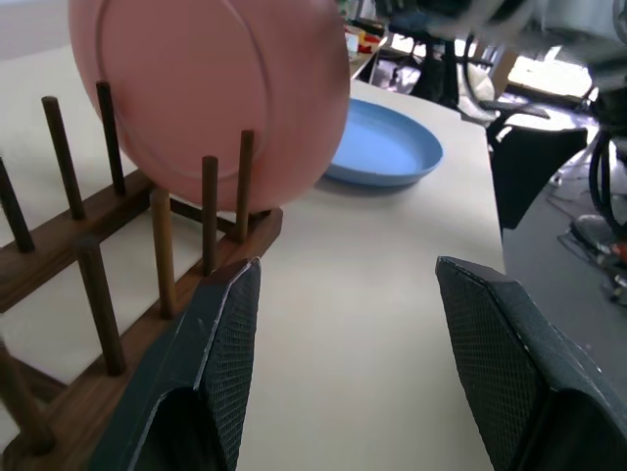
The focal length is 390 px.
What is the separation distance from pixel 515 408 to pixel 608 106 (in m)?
0.319

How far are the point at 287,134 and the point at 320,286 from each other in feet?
0.355

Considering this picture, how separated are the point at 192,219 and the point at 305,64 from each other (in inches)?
5.88

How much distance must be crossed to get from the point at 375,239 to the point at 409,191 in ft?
0.337

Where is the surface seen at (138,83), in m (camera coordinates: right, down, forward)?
(-0.111, -0.097, 0.243)

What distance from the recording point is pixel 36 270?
0.757 feet

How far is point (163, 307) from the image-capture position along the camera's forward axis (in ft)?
0.688

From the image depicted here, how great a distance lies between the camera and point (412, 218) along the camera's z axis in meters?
0.369

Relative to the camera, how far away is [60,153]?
23.4cm

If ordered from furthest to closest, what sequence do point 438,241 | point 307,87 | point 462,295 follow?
point 438,241 → point 307,87 → point 462,295

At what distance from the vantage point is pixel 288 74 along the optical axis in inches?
8.33

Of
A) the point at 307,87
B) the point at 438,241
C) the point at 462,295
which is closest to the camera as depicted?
the point at 462,295

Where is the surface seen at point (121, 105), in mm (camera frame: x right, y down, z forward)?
(-128, -88, 256)

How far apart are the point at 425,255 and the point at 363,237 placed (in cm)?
5.4

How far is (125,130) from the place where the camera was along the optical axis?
26.6 centimetres

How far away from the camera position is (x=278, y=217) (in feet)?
0.992

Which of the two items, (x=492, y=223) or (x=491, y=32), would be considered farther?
(x=492, y=223)

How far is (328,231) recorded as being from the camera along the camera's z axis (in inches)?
12.98

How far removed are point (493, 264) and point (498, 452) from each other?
0.934 feet

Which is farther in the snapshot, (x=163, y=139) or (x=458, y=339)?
(x=163, y=139)

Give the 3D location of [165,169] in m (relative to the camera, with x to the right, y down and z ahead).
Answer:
(-0.106, -0.048, 0.275)

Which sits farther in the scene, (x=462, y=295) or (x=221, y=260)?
(x=221, y=260)

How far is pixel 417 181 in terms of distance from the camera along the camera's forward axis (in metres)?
0.406
